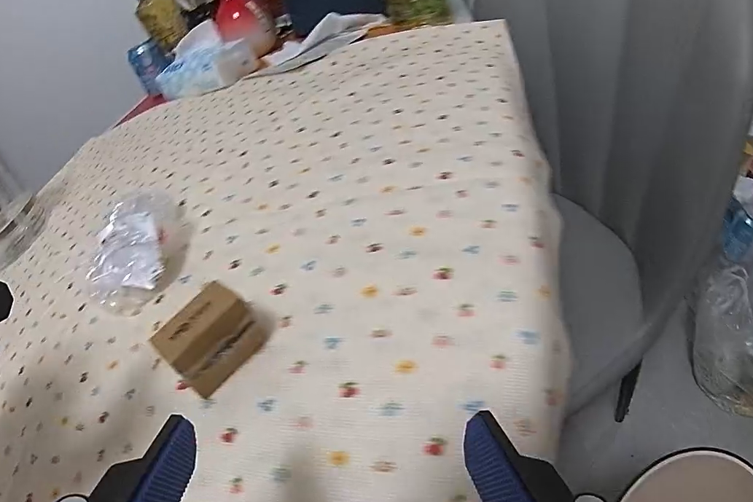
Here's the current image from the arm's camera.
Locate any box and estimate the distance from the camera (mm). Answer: (209,338), 198 millimeters
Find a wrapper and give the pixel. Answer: (132,252)
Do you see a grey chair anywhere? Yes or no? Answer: Yes.
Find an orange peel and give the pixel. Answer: I can't spot any orange peel.
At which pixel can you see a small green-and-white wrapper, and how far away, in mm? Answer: This image doesn't seem to have a small green-and-white wrapper in it.
